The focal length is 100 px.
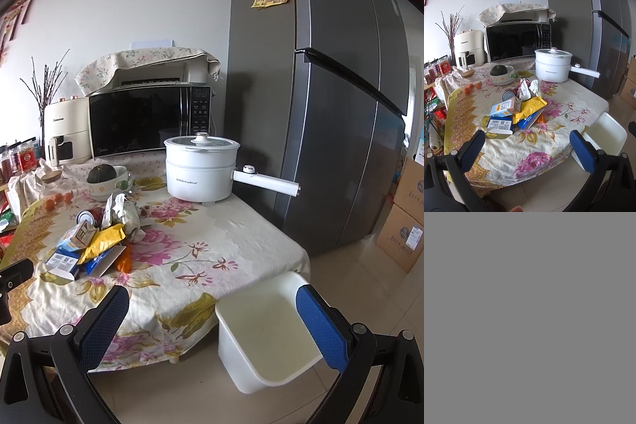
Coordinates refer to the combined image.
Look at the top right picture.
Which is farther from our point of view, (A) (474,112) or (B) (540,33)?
(B) (540,33)

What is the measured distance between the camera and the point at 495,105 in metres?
0.365

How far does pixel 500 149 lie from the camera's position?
0.906 ft

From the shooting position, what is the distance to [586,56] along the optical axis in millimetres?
562

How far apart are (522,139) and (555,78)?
39.8 centimetres

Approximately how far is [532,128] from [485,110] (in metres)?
0.218

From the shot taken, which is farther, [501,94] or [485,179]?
[501,94]

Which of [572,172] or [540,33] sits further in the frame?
[540,33]

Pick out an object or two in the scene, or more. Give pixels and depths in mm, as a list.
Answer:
- table (572, 101): 446 mm

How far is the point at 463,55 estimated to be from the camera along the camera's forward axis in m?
0.484

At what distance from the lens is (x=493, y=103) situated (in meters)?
0.447

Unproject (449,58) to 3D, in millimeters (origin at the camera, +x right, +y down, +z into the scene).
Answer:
(-701, -405, 584)

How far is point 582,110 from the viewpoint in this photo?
39.6 cm

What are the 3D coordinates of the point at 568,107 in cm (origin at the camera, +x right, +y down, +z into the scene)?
(16.8, 0.7, 41.2)

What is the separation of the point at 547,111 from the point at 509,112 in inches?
6.12

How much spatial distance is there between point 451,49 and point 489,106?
2.283 feet

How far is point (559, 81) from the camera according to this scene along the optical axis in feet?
1.852

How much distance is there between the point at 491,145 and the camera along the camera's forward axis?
283 millimetres
